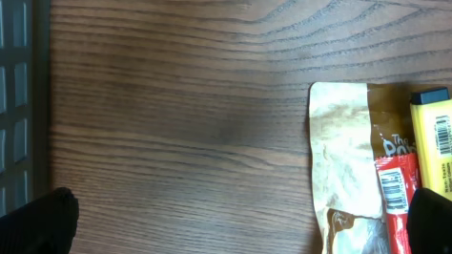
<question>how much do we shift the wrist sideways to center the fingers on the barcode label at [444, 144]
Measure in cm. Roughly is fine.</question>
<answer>14 centimetres right</answer>
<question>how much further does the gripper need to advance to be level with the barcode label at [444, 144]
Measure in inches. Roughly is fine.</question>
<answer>approx. 4 inches</answer>
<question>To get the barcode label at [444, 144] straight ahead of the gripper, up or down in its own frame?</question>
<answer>down</answer>
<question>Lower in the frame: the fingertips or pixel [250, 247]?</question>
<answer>pixel [250, 247]</answer>
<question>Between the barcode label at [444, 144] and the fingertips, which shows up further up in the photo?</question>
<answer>the barcode label at [444, 144]</answer>
